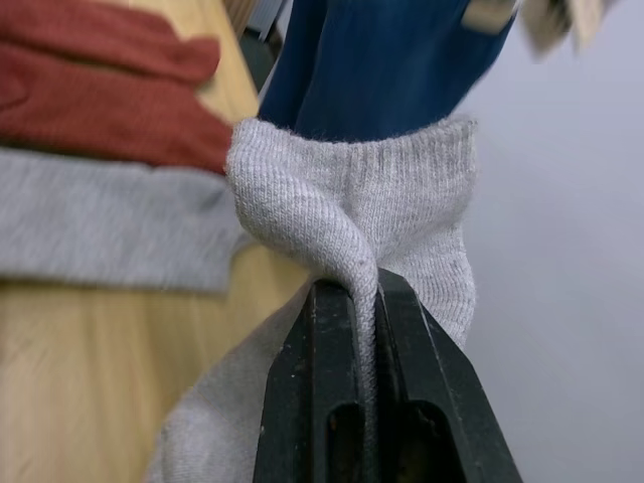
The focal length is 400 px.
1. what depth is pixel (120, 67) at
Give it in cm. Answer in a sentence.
From the viewpoint of this photo, pixel (120, 67) is 29 centimetres away.
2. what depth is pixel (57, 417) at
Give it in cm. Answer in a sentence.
From the viewpoint of this photo, pixel (57, 417) is 17 centimetres away.
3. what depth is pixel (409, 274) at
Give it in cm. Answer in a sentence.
From the viewpoint of this photo, pixel (409, 274) is 11 centimetres away.
